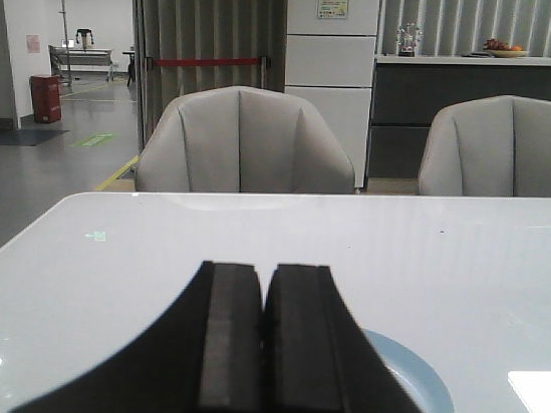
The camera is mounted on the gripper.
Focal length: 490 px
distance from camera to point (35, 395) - 39.7 centimeters
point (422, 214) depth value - 83.7 centimeters
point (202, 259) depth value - 64.5 centimeters
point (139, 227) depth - 74.8 centimeters
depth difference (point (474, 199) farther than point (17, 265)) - 30.0 centimeters
